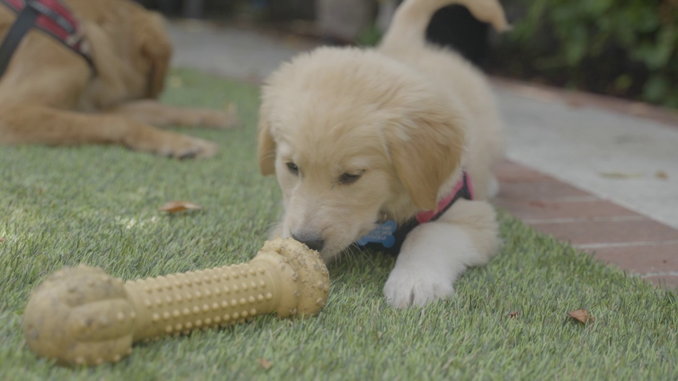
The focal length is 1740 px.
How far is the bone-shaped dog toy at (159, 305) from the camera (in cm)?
121.3
